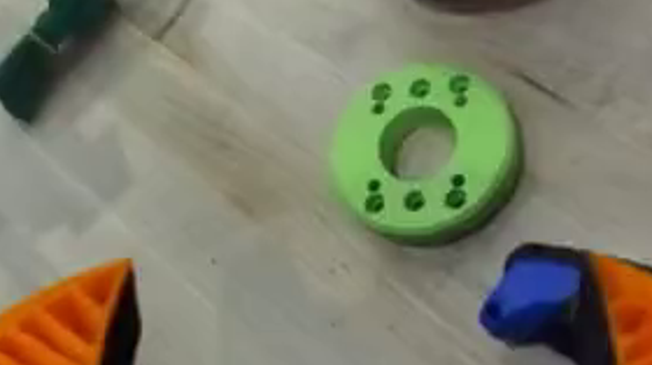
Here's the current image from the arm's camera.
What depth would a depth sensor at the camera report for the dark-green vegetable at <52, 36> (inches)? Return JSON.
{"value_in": 20.4}
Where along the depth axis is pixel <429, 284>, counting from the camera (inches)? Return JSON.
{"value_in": 15.3}
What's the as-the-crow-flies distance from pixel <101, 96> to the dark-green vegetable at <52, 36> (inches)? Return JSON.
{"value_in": 1.9}
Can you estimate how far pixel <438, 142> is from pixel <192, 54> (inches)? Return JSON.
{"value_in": 6.5}
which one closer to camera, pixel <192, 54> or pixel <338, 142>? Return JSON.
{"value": "pixel <338, 142>"}
